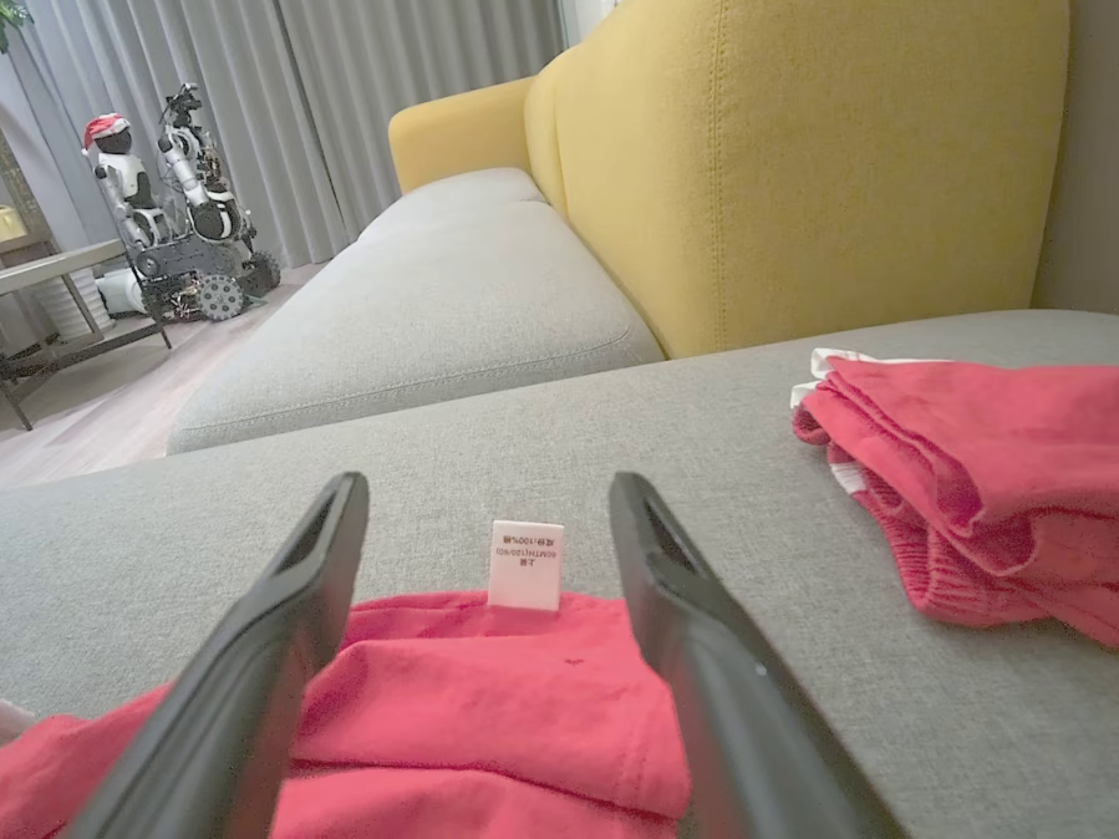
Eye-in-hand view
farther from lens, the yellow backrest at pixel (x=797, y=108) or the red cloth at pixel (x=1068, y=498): yellow backrest
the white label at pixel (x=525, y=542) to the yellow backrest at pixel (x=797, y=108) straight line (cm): 44
